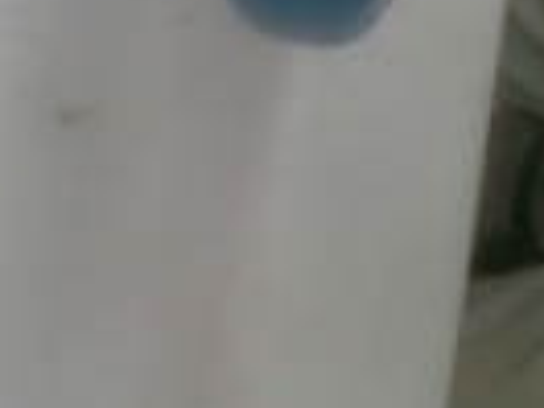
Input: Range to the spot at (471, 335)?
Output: 19.8 in
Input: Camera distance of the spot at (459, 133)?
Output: 13.8 in
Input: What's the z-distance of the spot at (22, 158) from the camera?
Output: 13.8 in
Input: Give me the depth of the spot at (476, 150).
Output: 13.9 in
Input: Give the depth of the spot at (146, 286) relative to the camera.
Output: 13.8 in
